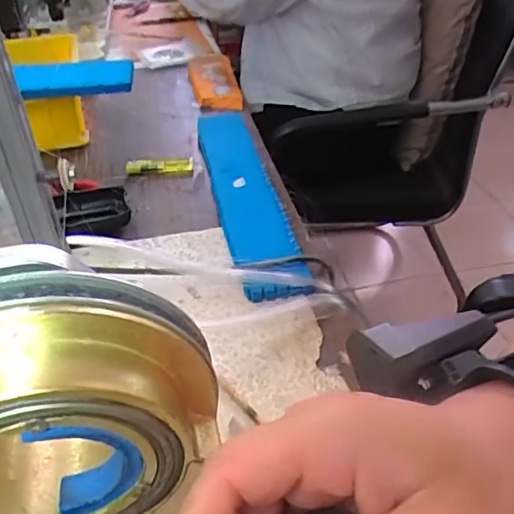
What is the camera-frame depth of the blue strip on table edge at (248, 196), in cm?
57.9
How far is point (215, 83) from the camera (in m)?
0.797
